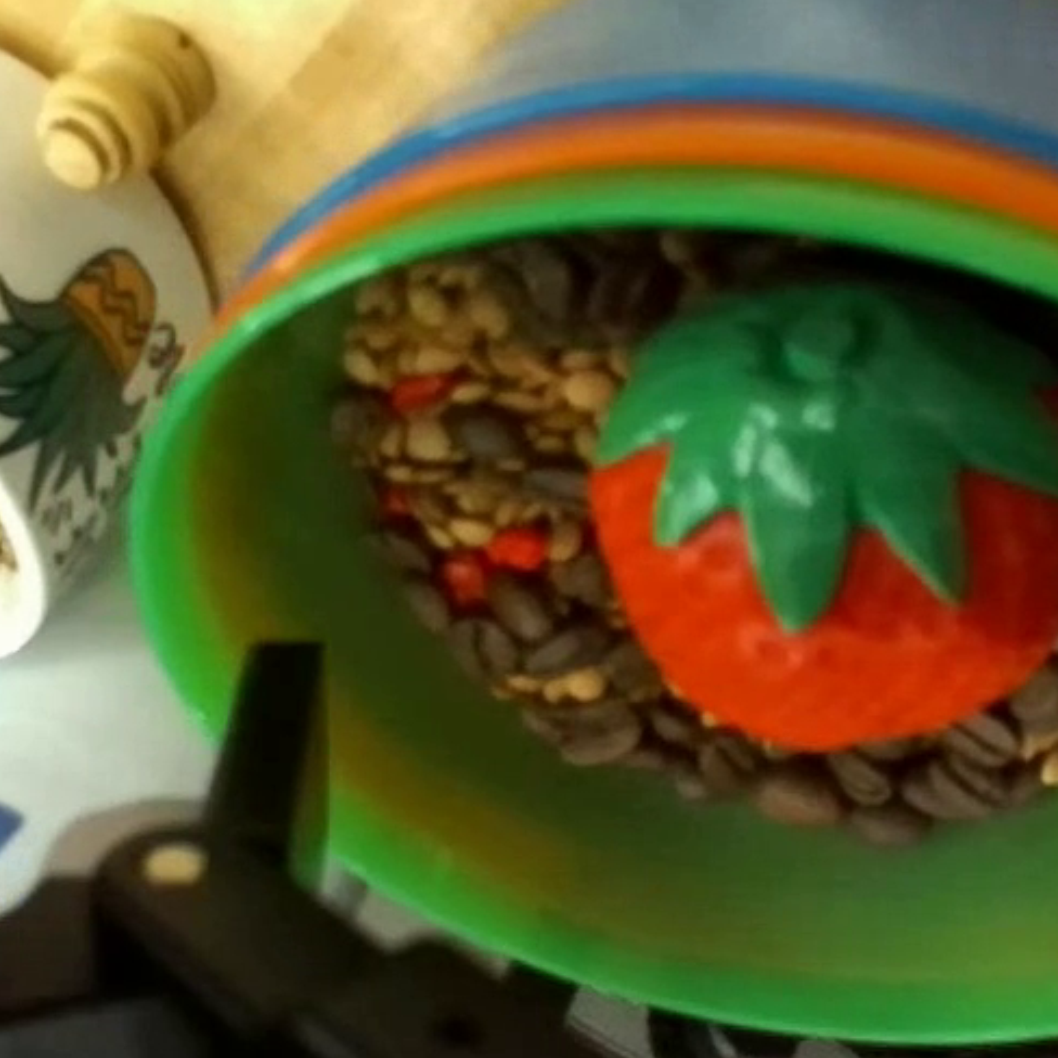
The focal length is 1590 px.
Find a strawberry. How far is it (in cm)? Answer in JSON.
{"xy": [842, 482], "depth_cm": 13.1}
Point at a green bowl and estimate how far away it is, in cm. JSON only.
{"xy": [1035, 926], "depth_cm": 17.3}
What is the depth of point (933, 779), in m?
0.177
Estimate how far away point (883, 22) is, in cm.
13.1
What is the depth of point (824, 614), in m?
0.135
